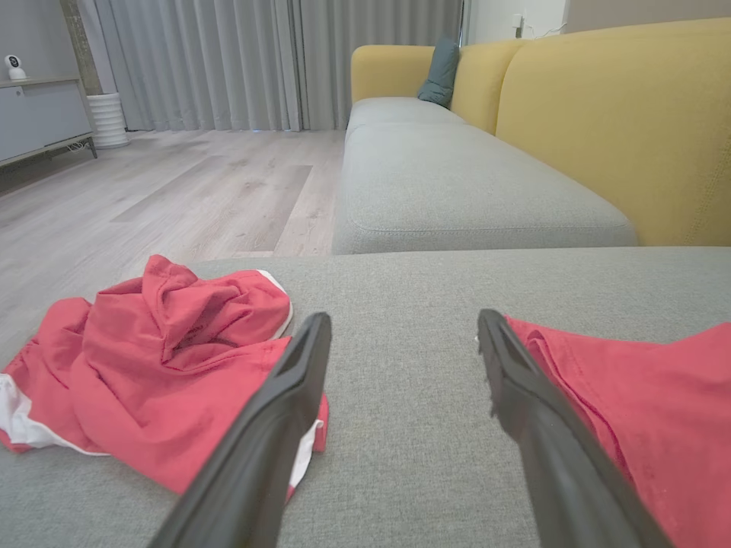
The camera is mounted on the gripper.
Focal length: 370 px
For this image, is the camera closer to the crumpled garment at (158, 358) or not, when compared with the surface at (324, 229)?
yes
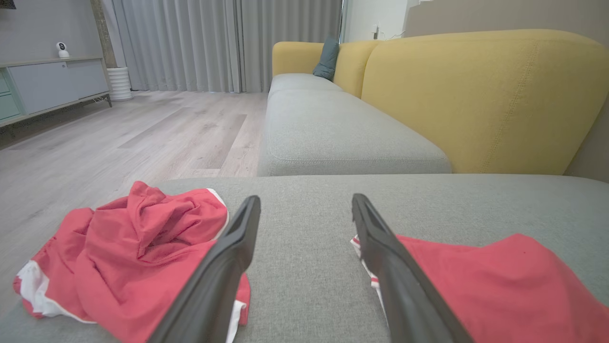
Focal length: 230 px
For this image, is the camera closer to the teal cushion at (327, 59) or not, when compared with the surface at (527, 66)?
no
